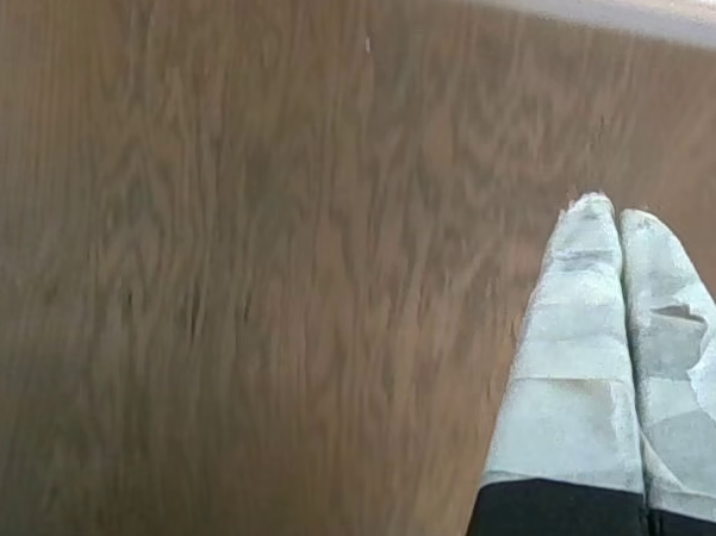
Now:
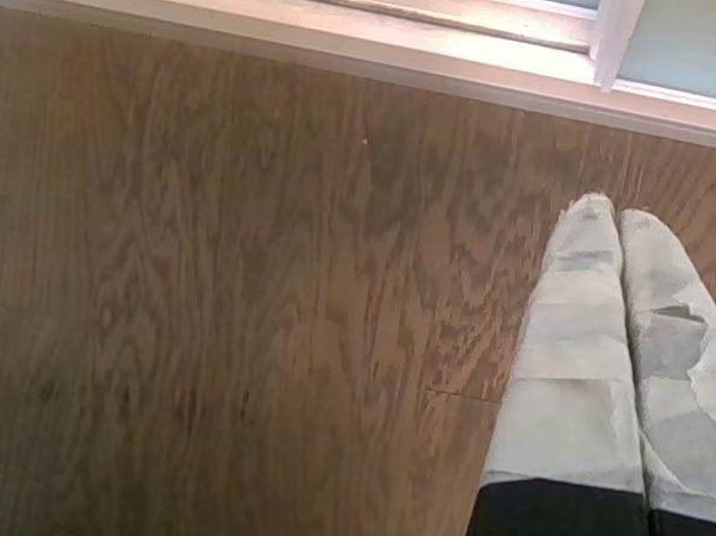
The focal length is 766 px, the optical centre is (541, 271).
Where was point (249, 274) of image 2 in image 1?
[252, 177]
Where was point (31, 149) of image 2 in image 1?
[33, 53]
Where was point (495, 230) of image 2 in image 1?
[497, 133]
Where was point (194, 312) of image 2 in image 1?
[197, 215]
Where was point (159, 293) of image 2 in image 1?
[162, 196]
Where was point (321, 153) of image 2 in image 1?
[323, 55]
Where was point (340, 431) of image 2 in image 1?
[343, 334]
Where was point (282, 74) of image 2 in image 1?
out of view
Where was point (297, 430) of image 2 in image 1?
[300, 333]
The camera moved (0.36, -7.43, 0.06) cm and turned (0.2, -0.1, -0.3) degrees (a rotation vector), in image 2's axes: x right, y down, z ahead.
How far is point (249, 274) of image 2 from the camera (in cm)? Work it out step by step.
Match in image 1: (252, 177)
Lens distortion: small
Without the rotation = (252, 177) rotated by (-0.2, 0.1, 0.3) degrees = (254, 178)
Disparity in y = 178 - 274 = -96 px
Pixels from centre = 178 - 271 = -93 px
Depth = (focal length * move down - pixels from centre * move ahead) / disparity = (766 * (-7.43) - (-93) * 0.06) / (-96) = (-5691.38 - (-5.58)) / (-96) = -5685.8 / (-96) = 59.2 cm
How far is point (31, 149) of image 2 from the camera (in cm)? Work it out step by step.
Match in image 1: (33, 53)
Lens distortion: small
Without the rotation = (33, 53) rotated by (-0.2, 0.1, 0.3) degrees = (37, 53)
Disparity in y = 53 - 149 = -96 px
Pixels from centre = 53 - 271 = -218 px
Depth = (focal length * move down - pixels from centre * move ahead) / disparity = (766 * (-7.43) - (-218) * 0.06) / (-96) = (-5691.38 - (-13.08)) / (-96) = -5678.3 / (-96) = 59.1 cm
